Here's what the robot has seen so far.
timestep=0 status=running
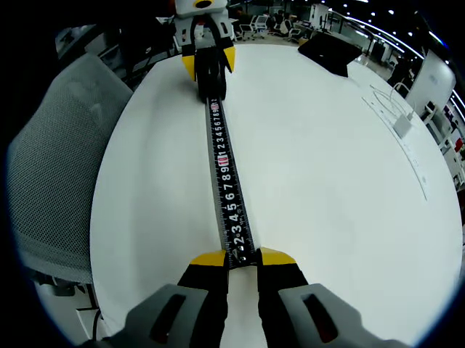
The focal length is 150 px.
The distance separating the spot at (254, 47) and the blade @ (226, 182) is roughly 0.573 m.
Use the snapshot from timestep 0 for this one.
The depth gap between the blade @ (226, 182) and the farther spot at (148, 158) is 0.036 m.
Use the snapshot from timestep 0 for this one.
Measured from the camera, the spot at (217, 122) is 0.184 m away.
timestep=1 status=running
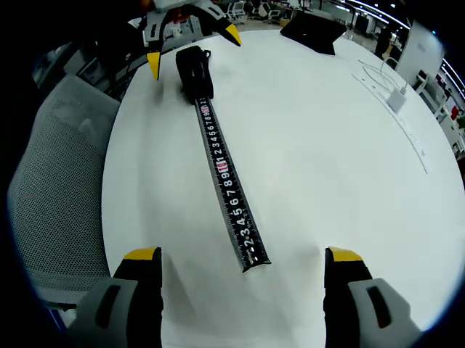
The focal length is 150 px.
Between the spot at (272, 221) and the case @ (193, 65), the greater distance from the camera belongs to the case @ (193, 65).
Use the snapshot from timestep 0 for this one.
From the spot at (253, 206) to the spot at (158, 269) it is 0.115 m.
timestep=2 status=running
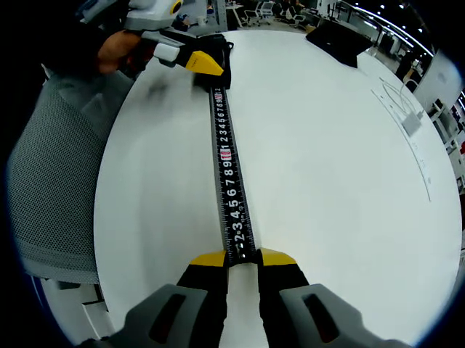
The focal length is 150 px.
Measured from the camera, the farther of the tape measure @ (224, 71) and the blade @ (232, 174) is the tape measure.
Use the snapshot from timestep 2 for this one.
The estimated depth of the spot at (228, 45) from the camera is 0.157 m.
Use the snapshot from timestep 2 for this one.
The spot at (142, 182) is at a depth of 0.156 m.
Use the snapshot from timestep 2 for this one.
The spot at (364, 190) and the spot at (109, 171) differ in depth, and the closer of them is the spot at (364, 190).
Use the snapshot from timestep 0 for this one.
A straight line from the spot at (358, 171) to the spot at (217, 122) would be 0.197 m long.
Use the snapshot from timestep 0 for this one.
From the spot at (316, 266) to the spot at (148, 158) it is 0.233 m.
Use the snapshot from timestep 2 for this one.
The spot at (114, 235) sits 0.132 m from the camera.
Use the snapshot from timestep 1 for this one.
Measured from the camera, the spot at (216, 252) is 0.136 m away.
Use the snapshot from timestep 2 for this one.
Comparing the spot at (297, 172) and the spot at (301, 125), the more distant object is the spot at (301, 125).
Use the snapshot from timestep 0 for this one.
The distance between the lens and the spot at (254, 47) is 0.422 m.
